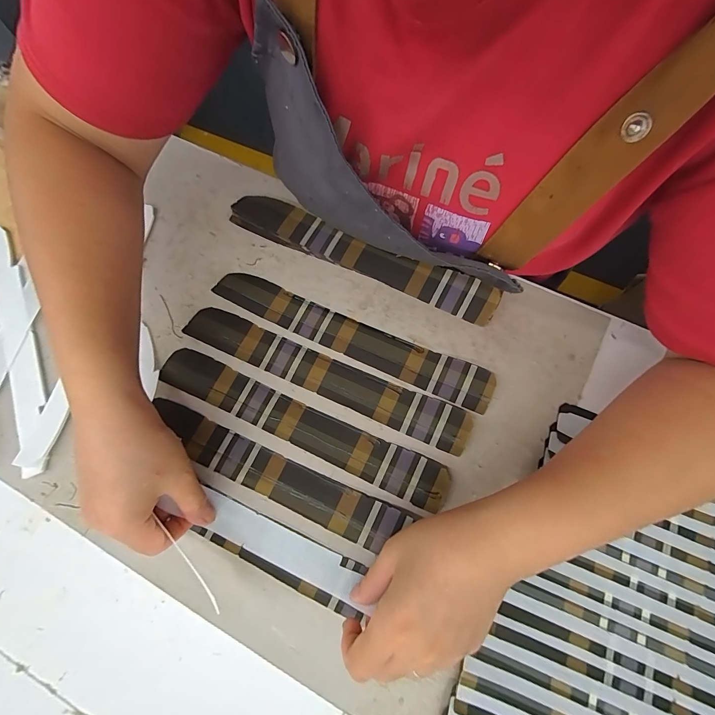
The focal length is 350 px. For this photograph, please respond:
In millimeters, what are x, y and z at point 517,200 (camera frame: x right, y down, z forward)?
(89, -87, 191)

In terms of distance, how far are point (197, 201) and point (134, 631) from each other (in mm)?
380

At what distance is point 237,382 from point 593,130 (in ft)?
0.95

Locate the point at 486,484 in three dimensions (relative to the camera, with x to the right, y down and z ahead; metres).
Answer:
(0.103, 0.102, 0.276)

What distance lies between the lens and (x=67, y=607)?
0.26 meters

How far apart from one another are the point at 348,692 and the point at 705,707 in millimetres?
239

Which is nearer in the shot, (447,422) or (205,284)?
(447,422)

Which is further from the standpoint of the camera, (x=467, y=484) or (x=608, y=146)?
(x=467, y=484)

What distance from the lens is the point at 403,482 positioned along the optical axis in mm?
281

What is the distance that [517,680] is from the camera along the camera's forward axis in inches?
9.35

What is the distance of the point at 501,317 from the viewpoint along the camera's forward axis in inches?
12.43

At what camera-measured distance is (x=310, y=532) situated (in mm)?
273

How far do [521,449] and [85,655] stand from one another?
365 mm

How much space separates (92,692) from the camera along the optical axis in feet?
0.81

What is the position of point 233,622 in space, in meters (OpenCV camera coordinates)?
(-0.093, 0.198, 0.258)

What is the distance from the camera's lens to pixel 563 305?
1.027ft

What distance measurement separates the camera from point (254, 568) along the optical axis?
0.876 ft

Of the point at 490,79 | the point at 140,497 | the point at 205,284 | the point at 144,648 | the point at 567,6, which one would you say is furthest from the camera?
the point at 205,284

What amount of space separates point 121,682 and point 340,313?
0.32m

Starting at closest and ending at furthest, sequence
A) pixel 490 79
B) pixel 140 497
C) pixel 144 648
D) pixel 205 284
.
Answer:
pixel 490 79, pixel 140 497, pixel 144 648, pixel 205 284

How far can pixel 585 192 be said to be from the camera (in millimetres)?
169

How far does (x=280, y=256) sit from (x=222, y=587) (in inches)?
11.25

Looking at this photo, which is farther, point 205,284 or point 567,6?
point 205,284
